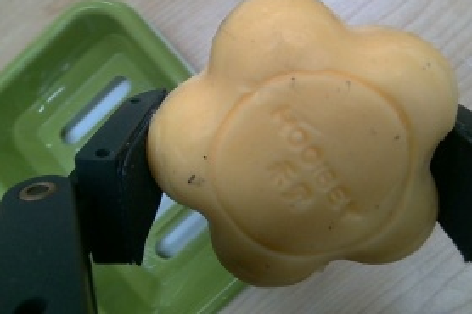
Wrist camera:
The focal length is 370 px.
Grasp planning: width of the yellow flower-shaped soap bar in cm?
Around 5.5 centimeters across.
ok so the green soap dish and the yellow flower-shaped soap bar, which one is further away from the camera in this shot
The green soap dish, I'd say.
